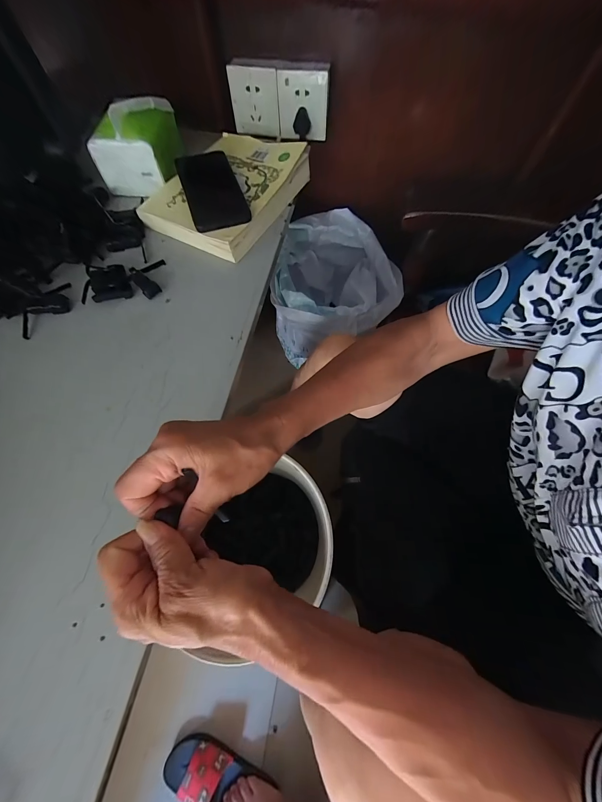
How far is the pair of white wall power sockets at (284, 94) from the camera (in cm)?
50.4
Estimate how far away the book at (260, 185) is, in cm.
43.2
